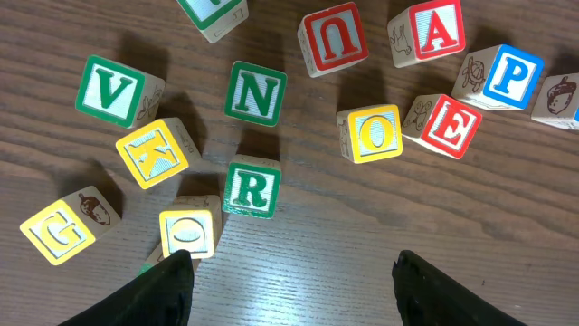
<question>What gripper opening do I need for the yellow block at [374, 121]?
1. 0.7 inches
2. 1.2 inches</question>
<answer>2</answer>
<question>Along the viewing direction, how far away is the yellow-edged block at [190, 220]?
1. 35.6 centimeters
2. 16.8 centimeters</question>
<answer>2</answer>
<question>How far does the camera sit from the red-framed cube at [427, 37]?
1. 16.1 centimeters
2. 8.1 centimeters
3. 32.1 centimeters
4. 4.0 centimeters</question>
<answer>1</answer>
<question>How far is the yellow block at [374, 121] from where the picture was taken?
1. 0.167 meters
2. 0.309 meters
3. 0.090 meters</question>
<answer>1</answer>
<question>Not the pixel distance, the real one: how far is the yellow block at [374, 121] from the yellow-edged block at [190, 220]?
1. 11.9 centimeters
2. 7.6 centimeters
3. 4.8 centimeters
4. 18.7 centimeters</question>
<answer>1</answer>
